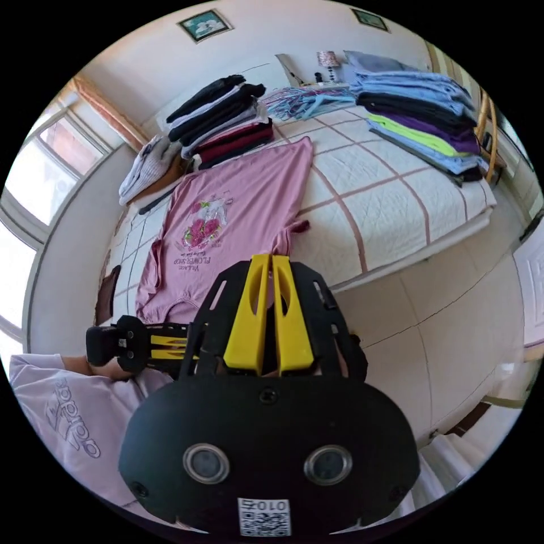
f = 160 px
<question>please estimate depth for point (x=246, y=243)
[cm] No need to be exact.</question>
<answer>34 centimeters.</answer>
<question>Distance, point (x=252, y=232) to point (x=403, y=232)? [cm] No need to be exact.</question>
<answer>33 centimeters.</answer>
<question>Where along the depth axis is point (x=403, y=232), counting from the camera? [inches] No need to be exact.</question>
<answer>10 inches.</answer>
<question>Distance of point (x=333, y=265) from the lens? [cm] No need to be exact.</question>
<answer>31 centimeters.</answer>
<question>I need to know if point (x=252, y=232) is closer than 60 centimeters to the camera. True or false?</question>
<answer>True.</answer>
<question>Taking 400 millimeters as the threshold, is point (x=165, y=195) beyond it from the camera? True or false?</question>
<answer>True.</answer>
